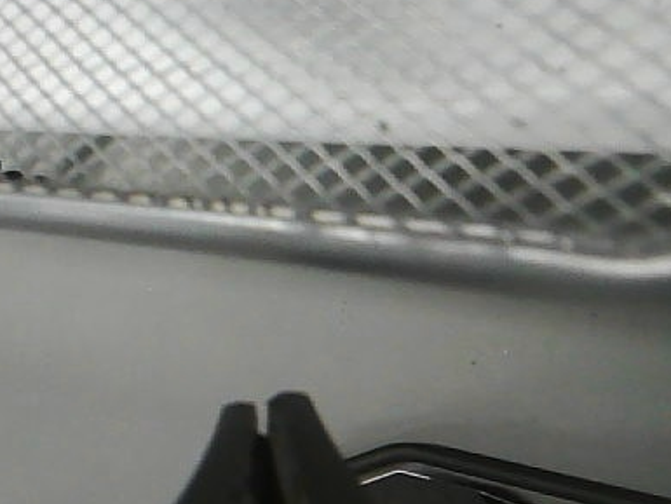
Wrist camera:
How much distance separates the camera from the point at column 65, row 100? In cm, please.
In camera coordinates, the point at column 65, row 100 has a depth of 24.7 cm.
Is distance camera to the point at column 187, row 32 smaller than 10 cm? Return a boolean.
False
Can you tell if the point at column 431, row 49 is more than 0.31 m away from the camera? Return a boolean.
False
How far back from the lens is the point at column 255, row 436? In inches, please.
The point at column 255, row 436 lies at roughly 3.9 in from the camera.
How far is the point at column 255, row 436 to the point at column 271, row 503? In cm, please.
The point at column 255, row 436 and the point at column 271, row 503 sit about 1.0 cm from each other.
